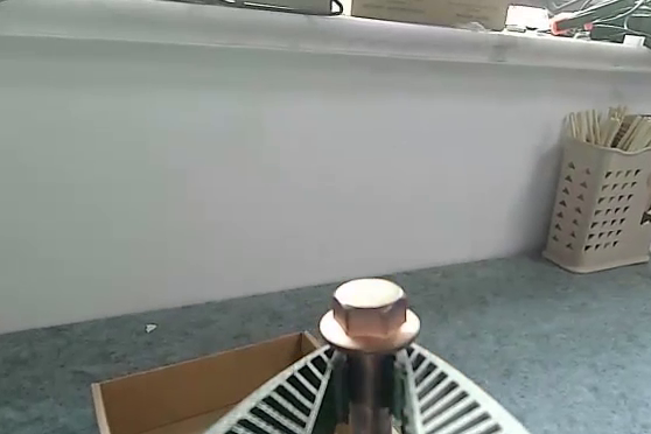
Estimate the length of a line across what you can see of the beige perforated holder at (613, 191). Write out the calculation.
Actual size ≈ 15.7 cm
Edges: (601, 269), (623, 152)
Apparent size = √((623 - 601)² + (269 - 152)²) = 119 px
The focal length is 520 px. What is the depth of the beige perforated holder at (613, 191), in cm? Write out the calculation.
Distance = focal length · actual size / apparent size = 520 · 15.7 / 119 = 68.6 cm
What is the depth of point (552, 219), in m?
0.71
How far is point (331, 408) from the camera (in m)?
0.12
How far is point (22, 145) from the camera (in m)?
0.41
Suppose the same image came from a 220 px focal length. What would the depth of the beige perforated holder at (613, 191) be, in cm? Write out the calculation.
Distance = focal length · actual size / apparent size = 220 · 15.7 / 119 = 29.0 cm
